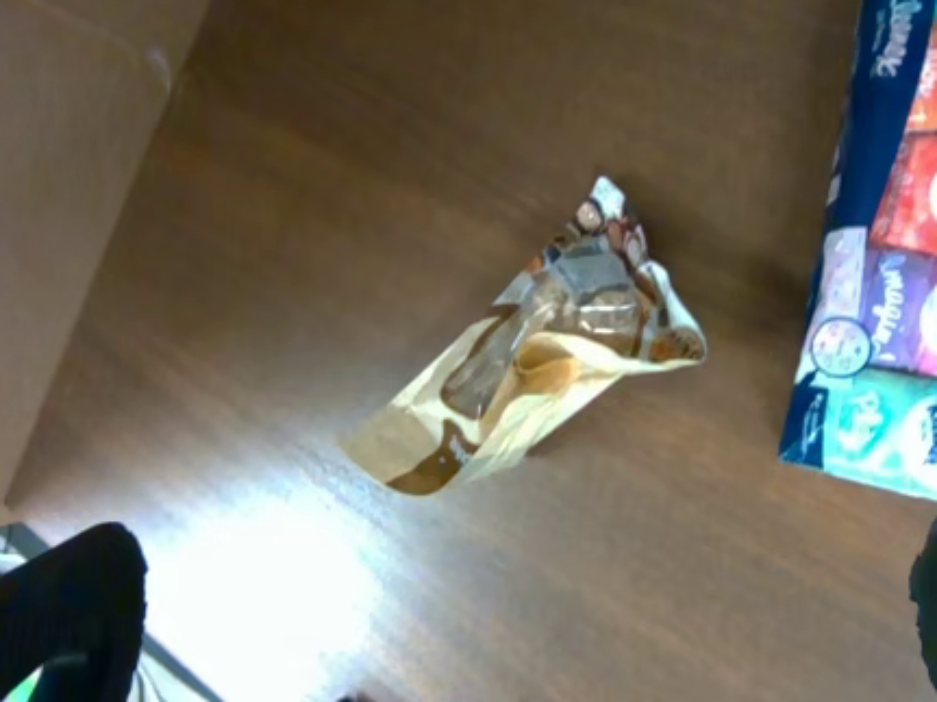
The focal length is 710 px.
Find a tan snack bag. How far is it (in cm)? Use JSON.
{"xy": [588, 324], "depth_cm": 36.8}
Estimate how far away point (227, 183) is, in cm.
52.5
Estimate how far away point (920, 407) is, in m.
0.305
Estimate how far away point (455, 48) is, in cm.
46.9
